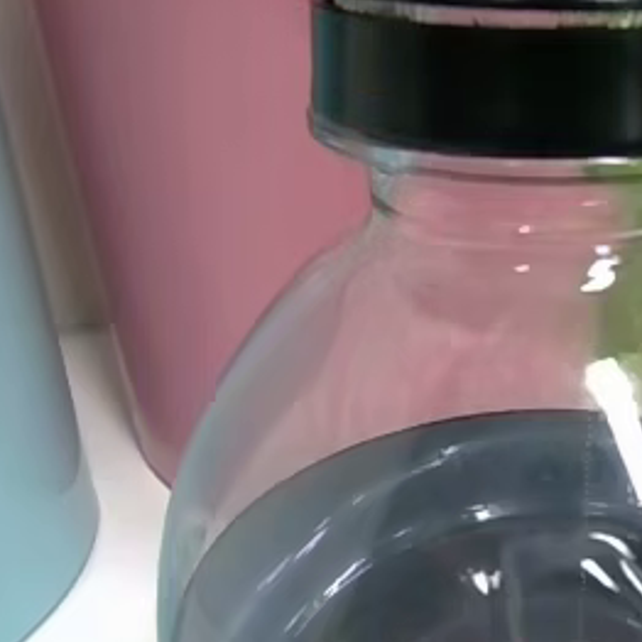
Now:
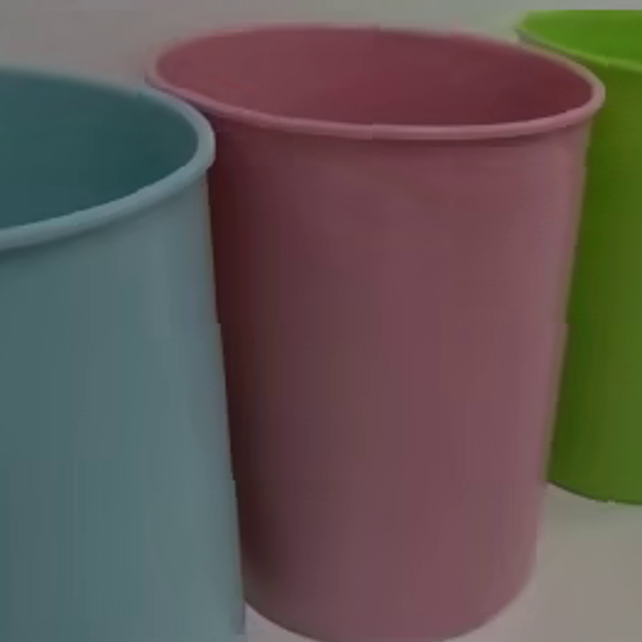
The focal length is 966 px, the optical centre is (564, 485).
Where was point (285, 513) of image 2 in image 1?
[141, 298]
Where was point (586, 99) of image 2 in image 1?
out of view
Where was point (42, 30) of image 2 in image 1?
out of view
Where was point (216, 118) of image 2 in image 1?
out of view
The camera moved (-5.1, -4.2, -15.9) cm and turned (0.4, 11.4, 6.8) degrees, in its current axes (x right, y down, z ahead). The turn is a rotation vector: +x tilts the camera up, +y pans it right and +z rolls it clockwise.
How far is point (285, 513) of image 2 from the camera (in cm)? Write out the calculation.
In image 1: (141, 298)
Lens distortion: small
Corrected for the turn = (141, 298) rotated by (-0.4, -11.4, -6.8) degrees = (-135, 353)
Shift in x = -135 - 285 = -420 px
Pixels from centre = -135 - 564 = -699 px
Depth = (focal length × move right - pixels from centre × move ahead) / shift = (966 × (-5.1) - (-699) × (-15.9)) / (-420) = (-4926.6 - 11114.1) / (-420) = -16040.7 / (-420) = 38.2 cm
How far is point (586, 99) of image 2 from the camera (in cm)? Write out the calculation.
In image 1: out of view, so can't triangulate
Depth ≈ 37.1 cm
